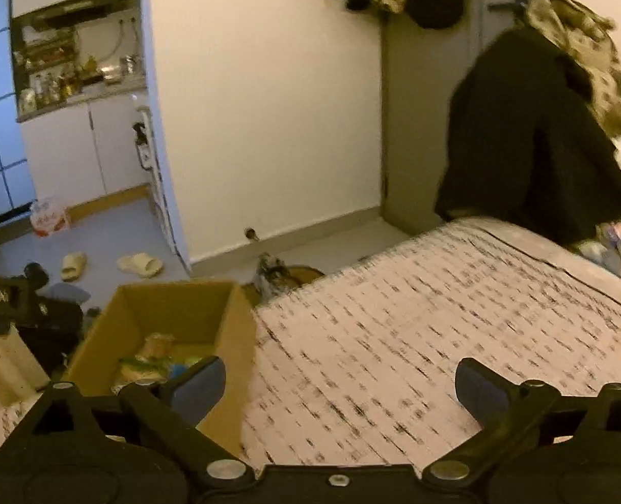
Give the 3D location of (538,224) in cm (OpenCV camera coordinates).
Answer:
(39.9, -5.2, 58.2)

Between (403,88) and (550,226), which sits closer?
(550,226)

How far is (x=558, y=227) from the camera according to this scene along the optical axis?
54.6 centimetres

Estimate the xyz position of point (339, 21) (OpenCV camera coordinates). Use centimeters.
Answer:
(9.7, -92.2, 131.7)

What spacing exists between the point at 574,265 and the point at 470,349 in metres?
0.271

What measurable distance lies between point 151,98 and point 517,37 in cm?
119.0

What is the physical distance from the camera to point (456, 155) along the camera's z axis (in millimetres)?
711

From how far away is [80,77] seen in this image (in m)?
2.117

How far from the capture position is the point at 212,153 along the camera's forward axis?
131.5cm

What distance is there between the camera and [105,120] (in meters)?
2.062

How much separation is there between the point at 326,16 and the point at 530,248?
47.82 inches

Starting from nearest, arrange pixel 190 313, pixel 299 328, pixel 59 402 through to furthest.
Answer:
pixel 59 402 < pixel 190 313 < pixel 299 328

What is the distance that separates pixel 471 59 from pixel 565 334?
1076 millimetres

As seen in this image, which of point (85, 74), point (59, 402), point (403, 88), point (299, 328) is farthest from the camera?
point (85, 74)

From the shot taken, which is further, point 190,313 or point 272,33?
point 272,33

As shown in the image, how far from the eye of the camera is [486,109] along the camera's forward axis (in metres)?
0.608

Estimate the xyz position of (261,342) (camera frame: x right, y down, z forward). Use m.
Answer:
(-0.061, 0.110, 0.453)

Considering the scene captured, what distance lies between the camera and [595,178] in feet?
1.762

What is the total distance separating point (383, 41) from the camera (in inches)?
56.57

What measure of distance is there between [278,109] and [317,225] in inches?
20.94

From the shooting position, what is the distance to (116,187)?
2.276 m

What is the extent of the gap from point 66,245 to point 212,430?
6.750 ft

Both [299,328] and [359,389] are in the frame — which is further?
[299,328]
